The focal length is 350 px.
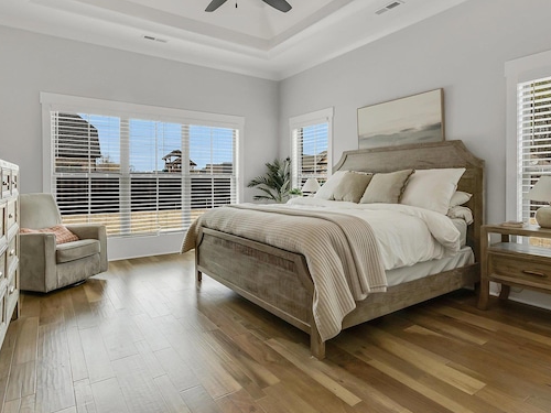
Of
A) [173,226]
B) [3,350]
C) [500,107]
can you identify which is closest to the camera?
[3,350]

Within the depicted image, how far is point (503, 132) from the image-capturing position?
333 centimetres

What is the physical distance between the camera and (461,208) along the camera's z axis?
11.1 ft

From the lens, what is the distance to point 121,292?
3403mm

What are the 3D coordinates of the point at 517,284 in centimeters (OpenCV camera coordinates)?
(184, 59, 275)

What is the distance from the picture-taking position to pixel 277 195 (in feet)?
20.1

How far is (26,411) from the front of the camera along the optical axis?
64.7 inches

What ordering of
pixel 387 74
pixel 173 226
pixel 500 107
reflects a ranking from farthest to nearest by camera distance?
pixel 173 226, pixel 387 74, pixel 500 107

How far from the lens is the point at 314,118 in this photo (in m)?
5.49

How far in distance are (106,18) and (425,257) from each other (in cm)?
422

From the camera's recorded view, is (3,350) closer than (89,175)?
Yes

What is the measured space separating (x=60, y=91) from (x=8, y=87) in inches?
20.5

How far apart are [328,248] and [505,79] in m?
2.55

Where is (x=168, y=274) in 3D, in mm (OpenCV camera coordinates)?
(-1223, 774, 4020)

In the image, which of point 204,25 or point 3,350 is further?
point 204,25

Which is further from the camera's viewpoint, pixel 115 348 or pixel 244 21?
pixel 244 21

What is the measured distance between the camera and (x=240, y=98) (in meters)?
5.81

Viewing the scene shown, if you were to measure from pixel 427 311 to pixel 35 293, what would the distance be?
141 inches

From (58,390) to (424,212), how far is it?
2730 mm

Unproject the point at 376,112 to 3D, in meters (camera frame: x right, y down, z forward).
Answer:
(1.27, -1.19, 4.48)

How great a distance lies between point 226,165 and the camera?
580cm

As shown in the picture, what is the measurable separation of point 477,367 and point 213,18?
4598 millimetres

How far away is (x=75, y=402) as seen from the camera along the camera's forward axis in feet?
5.64
